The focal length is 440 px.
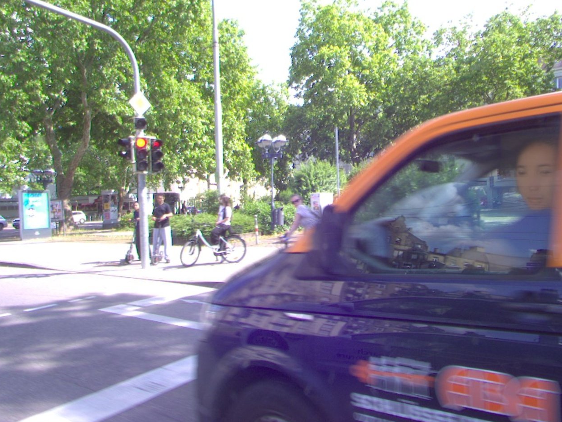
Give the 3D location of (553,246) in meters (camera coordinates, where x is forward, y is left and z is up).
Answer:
(1.52, -0.99, -0.12)

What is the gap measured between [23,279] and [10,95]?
12700 millimetres

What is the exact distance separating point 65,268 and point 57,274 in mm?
1017

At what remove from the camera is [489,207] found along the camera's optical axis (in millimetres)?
1595

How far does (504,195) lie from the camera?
1.60 m

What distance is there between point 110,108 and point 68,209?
32.9 ft

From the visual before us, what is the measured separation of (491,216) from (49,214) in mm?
25241

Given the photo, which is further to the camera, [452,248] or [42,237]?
[42,237]

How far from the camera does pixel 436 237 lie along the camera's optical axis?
1.91 metres

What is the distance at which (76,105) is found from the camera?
3643 cm

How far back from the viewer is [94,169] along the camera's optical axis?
230ft

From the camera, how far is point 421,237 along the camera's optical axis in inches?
69.0

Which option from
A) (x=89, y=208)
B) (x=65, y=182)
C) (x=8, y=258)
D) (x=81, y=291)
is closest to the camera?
(x=81, y=291)

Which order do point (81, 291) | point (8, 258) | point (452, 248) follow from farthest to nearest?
point (8, 258) → point (81, 291) → point (452, 248)

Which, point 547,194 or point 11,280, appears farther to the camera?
point 11,280

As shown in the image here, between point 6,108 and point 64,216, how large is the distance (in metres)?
6.57

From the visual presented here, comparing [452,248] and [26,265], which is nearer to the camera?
[452,248]

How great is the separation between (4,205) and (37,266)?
73508mm

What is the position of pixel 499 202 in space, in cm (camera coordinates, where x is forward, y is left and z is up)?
(156, -80, 3)

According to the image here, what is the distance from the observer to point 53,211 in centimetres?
2584

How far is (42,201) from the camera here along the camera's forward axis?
23290mm

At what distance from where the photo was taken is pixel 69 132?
39.7 meters

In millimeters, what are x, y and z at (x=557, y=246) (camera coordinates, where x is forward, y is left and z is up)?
(1511, -989, -122)
